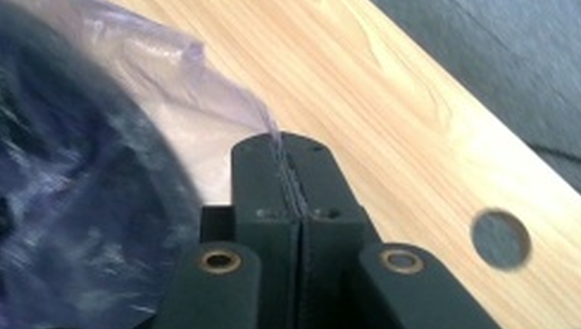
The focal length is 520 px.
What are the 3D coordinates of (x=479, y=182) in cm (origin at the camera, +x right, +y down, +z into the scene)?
(15.5, 1.4, 45.1)

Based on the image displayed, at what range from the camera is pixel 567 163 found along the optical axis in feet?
4.07

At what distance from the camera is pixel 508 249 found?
0.43 meters

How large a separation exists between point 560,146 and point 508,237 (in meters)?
0.93

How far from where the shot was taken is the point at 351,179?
0.43 metres

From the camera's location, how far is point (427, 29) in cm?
130.4

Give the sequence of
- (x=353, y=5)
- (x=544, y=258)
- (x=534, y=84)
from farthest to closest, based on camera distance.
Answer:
(x=534, y=84), (x=353, y=5), (x=544, y=258)

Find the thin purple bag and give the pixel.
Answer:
[120,101]

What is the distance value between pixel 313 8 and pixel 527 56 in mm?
1022

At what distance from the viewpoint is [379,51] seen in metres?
0.48

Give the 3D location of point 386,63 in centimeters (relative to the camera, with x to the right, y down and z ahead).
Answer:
(8.5, -9.2, 47.7)

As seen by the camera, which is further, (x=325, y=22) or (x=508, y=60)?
(x=508, y=60)

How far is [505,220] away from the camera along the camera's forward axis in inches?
17.43

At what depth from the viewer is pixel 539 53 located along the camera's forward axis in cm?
134.2

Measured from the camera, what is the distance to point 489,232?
43.6 centimetres

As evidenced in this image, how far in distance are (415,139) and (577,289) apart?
0.550 ft

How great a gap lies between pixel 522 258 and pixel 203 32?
32.2 centimetres

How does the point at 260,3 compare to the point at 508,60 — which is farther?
the point at 508,60
